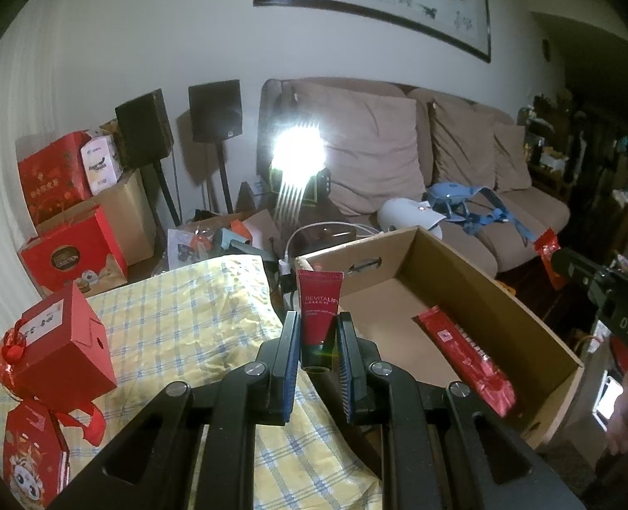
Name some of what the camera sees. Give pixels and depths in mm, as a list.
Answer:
- dark red cream tube (320, 307): 125 mm
- bright lamp (298, 150): 580 mm
- yellow checked cloth (186, 312): 319 mm
- open cardboard box (485, 278): 319 mm
- long red packet (464, 357): 313 mm

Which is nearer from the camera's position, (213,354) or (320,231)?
(213,354)

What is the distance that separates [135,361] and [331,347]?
0.287m

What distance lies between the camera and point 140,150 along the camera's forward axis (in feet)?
1.997

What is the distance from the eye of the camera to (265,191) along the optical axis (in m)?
0.918

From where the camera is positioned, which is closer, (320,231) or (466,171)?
(320,231)

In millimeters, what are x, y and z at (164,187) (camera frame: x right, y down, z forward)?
(-542, -242, 790)

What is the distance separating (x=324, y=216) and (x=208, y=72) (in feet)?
2.673

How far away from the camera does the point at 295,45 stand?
2.719ft

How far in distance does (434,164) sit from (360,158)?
0.494 metres

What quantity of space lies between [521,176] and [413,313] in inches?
63.83

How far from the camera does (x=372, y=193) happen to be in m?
0.875

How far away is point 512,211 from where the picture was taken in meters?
1.002

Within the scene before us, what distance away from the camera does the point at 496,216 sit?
84.1cm

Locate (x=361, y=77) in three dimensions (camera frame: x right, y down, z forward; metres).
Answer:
(0.232, -0.864, 1.015)

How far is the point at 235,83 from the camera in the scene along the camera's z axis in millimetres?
723

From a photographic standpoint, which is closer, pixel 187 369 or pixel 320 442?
pixel 320 442

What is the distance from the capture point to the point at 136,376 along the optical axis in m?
0.230
